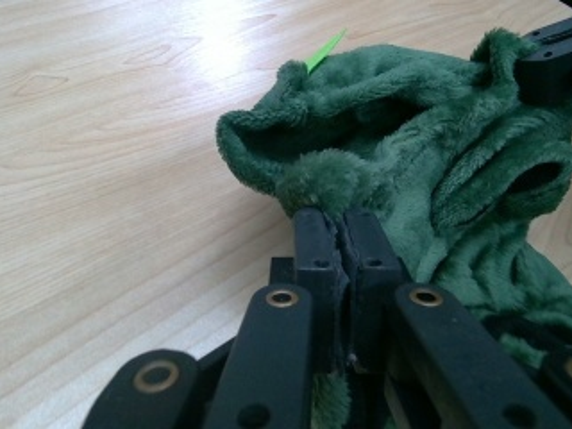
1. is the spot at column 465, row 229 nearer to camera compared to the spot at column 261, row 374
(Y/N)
N
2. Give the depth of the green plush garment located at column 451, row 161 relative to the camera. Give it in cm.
Depth: 15.3 centimeters.
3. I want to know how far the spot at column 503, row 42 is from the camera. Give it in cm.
I'd estimate 15.3 centimeters.
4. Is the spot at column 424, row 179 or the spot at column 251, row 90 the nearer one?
The spot at column 424, row 179, by the look of it.
